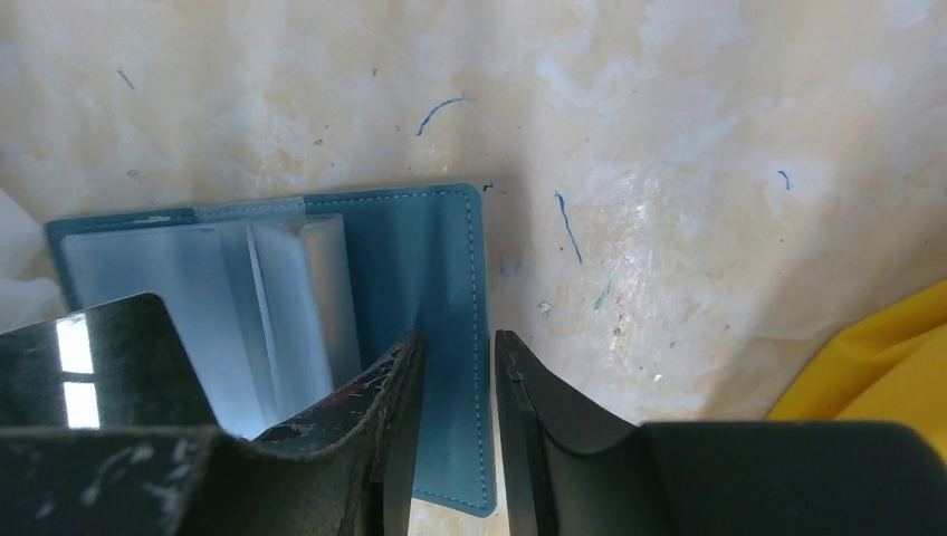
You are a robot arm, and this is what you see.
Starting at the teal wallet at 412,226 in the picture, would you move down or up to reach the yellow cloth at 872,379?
Down
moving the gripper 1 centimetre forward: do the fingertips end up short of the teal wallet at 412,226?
Yes
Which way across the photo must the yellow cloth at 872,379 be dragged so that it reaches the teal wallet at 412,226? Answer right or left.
Left
